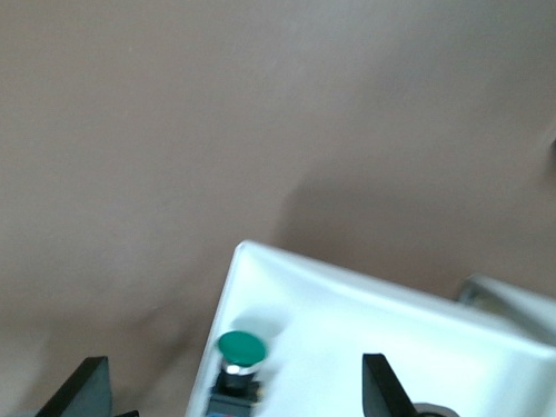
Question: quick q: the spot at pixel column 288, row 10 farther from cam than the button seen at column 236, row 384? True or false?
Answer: True

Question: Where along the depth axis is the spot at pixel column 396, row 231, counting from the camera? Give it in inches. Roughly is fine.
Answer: 16 inches

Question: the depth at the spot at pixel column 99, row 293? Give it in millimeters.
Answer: 413 millimeters

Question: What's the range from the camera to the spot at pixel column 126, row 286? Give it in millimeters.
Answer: 412 millimeters

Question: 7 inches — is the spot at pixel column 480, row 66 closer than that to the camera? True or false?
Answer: False

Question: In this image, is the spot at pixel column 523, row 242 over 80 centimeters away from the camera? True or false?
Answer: False

